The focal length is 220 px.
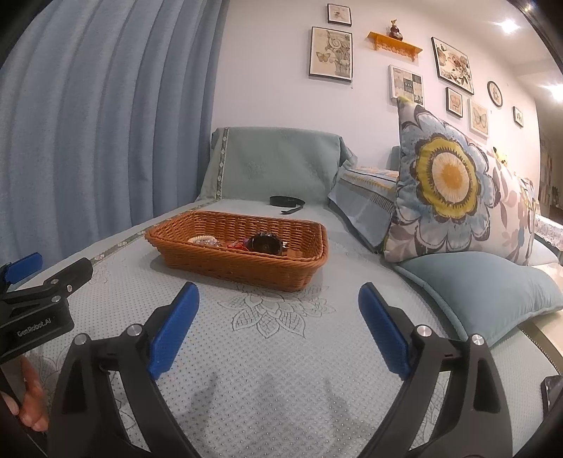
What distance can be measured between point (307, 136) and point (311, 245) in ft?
3.285

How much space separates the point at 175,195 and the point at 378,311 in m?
1.073

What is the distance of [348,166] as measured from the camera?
3.806 feet

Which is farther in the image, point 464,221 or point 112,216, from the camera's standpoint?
point 112,216

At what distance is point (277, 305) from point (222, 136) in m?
1.225

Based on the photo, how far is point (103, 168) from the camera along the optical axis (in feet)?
1.782

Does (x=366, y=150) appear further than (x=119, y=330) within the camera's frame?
Yes

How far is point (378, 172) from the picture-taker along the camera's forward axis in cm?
76.3

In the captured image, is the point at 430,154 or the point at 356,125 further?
the point at 356,125

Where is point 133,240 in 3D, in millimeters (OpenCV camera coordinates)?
(-362, 30, 445)

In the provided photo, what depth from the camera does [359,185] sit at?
82.5cm

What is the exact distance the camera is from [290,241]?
44.1 cm

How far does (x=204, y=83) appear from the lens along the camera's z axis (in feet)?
3.700

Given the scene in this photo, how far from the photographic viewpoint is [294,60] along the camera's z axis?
3.878 feet

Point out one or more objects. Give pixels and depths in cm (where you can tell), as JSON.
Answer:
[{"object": "wicker basket", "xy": [243, 265], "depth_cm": 28.9}, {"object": "pale beaded bracelet", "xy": [204, 239]}, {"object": "black strap", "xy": [287, 201], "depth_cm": 111.2}, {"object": "dark round watch", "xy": [266, 243], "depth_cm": 35.8}]

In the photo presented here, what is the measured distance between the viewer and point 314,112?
4.234 ft

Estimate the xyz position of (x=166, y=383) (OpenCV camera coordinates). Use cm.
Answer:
(-10.0, 13.7, 13.5)

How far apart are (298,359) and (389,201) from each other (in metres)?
0.486
